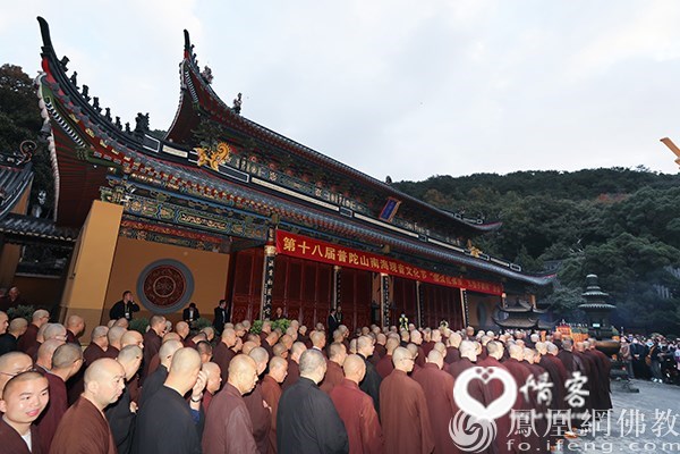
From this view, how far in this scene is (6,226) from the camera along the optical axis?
10.0 metres

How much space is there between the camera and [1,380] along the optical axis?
2.62m

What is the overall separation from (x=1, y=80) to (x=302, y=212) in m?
27.7

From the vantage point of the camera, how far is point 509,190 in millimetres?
62688

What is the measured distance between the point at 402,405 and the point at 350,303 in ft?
32.6

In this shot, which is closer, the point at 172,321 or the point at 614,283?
the point at 172,321

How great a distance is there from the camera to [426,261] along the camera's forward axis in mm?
15719

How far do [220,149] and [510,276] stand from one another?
17183mm

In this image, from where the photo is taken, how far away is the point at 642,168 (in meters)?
62.6

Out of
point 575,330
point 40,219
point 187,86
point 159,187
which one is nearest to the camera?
point 159,187

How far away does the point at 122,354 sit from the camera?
300 cm

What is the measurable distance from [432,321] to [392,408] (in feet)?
47.1

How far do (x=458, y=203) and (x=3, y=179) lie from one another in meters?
50.4

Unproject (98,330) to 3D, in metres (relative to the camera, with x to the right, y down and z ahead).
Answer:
(-3.29, 1.41, 4.79)

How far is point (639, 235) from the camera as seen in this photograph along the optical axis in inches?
1326

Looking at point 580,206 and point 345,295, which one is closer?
point 345,295

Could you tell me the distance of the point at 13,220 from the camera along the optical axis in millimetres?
10781

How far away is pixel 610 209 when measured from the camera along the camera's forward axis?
3825 cm

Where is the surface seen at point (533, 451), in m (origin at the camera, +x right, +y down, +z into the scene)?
(2.65, 3.07, 4.83)

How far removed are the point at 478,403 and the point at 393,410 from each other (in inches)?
50.3

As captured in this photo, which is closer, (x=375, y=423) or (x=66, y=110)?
(x=375, y=423)

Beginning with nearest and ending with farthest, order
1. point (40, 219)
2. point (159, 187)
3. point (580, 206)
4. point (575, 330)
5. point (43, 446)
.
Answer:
1. point (43, 446)
2. point (159, 187)
3. point (40, 219)
4. point (575, 330)
5. point (580, 206)

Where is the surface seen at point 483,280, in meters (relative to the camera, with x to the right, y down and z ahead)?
(7.83, 2.94, 19.20)
